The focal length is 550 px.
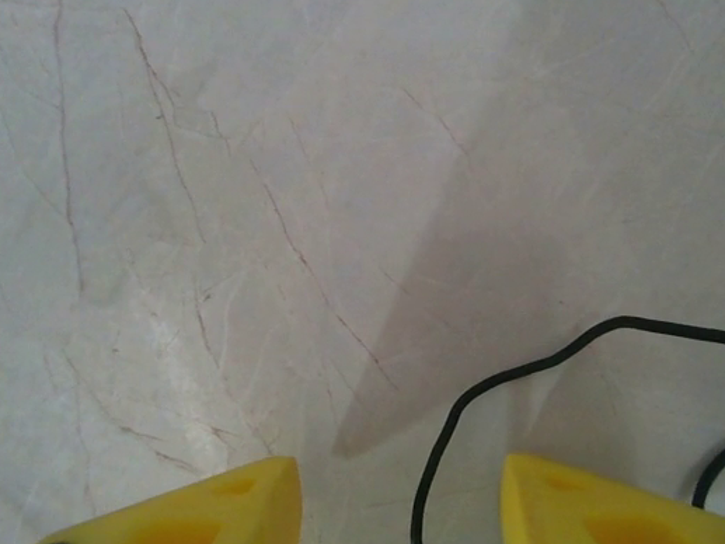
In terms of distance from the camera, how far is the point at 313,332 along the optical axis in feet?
0.328

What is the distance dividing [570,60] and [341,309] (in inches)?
2.31

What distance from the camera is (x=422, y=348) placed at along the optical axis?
96mm

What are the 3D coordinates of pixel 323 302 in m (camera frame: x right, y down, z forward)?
(-0.007, 0.005, 0.100)

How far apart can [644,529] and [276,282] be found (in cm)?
6.9

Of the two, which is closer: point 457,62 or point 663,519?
point 663,519

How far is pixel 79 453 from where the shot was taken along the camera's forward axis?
10.8cm

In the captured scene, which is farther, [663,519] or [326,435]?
[326,435]

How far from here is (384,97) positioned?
9.9 cm

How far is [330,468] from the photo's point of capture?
0.322ft

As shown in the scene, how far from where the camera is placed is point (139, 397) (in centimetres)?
10.6

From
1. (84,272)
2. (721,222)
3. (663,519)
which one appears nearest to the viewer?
(663,519)

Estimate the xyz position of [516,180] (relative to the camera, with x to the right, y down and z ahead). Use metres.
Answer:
(0.027, -0.016, 0.094)

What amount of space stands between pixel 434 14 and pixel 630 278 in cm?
5.8

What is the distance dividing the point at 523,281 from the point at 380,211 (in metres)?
0.028

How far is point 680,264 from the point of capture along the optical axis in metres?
0.088

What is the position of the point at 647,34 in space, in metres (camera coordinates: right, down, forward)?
(0.048, -0.040, 0.091)

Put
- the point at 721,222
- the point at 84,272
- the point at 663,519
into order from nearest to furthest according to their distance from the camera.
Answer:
the point at 663,519, the point at 721,222, the point at 84,272

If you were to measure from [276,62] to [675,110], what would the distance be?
0.071 metres

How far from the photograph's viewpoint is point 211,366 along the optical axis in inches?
4.07

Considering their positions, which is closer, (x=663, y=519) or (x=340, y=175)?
(x=663, y=519)

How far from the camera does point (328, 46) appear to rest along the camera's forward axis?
0.334 feet

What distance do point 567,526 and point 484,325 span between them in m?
0.036
